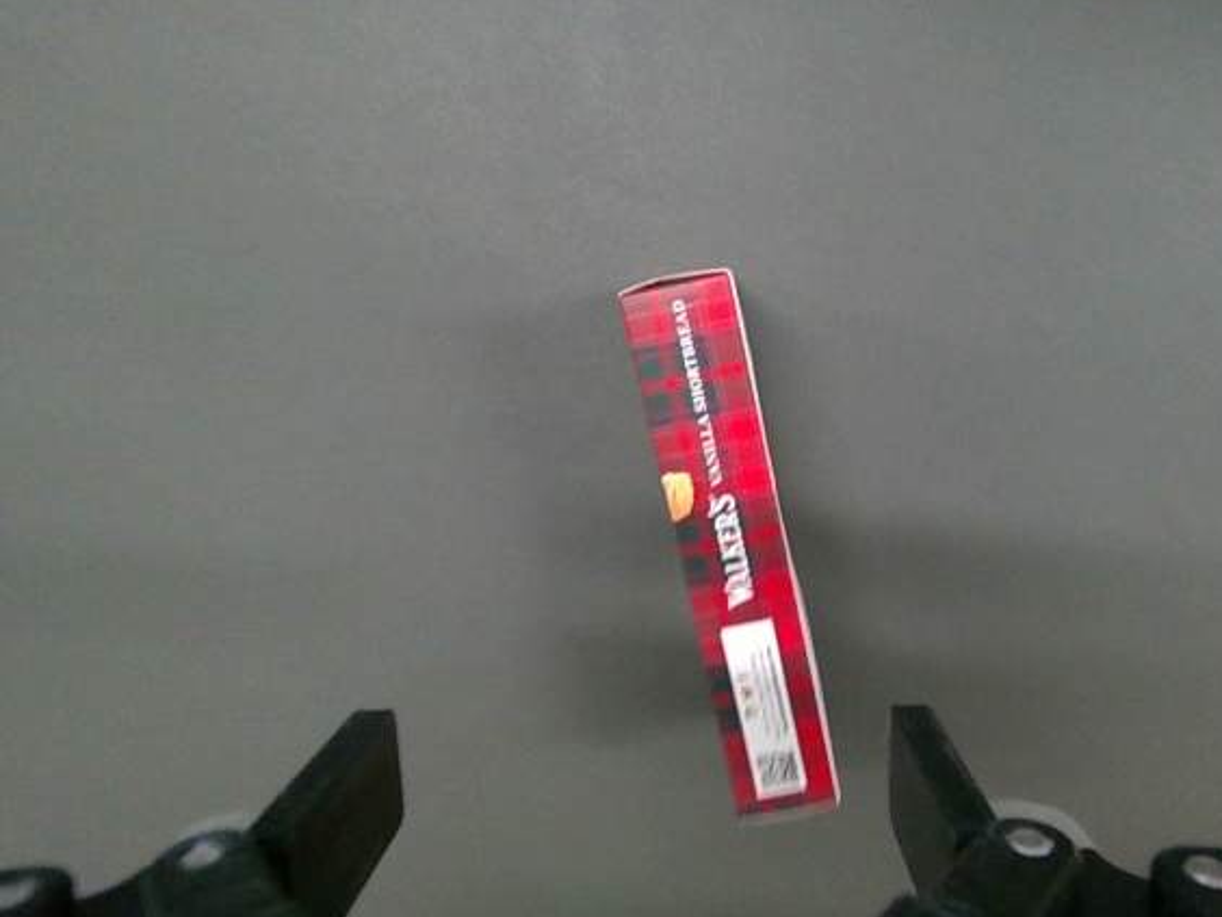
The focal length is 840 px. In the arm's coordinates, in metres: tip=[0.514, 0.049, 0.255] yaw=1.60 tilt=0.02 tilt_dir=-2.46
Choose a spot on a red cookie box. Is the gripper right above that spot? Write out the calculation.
Red cookie box: pixel (726, 545)
Where the gripper would land: (670, 525)
Offset right in the picture ≈ 0.021 m
Offset up in the picture ≈ -0.008 m
Picture right, in the arm's axes = (cos(yaw), sin(yaw)) = (cos(1.60), sin(1.60)) = (-0.029, 1.000)
Picture up, in the arm's axes = (-sin(yaw), cos(yaw)) = (-1.000, -0.029)
Move = offset right · picture right + offset up · picture up = 0.021 · (-0.029, 1.000) + (-0.008) · (-1.000, -0.029) = (0.007, 0.021) m
New position = tip + move = (0.514, 0.049) + (0.007, 0.021) = (0.521, 0.070) m
Distance to move = √(0.007² + 0.021²) = 0.022 m
Lined up (within 0.02 m)? 0.022 ≥ 0.02, so no
